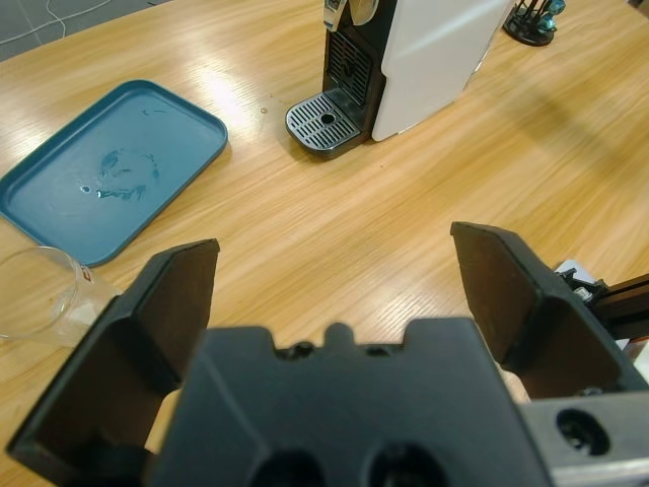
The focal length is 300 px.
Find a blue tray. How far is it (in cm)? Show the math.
Position in the image: (84, 193)
Edges: (35, 239), (179, 98)
Size in the image = √((179 − 35)² + (239 − 98)²) = 202 px
True size ≈ 24.1 cm
Distance from the camera = focal length × true size ÷ size in the image = 300 × 24.1 ÷ 202 = 35.8 cm
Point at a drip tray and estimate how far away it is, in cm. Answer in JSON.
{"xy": [316, 122], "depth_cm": 38.9}
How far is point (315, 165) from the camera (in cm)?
39.5
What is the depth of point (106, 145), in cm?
36.8
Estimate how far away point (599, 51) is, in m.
0.572
